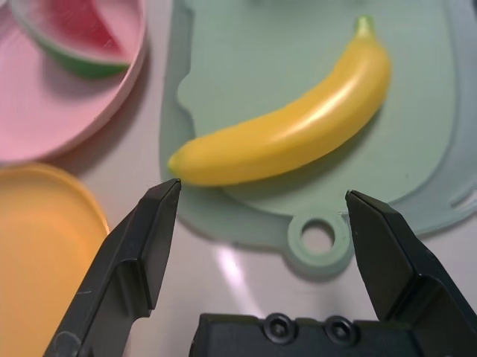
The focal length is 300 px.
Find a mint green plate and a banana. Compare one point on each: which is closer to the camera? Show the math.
Mint green plate: pixel (252, 55), depth ≈ 23.1 cm
Banana: pixel (269, 145), depth ≈ 16.7 cm
Comparison: 16.7 < 23.1
Closer to the camera: banana
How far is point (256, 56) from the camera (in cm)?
23.0
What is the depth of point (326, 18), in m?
0.221
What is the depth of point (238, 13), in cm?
25.0
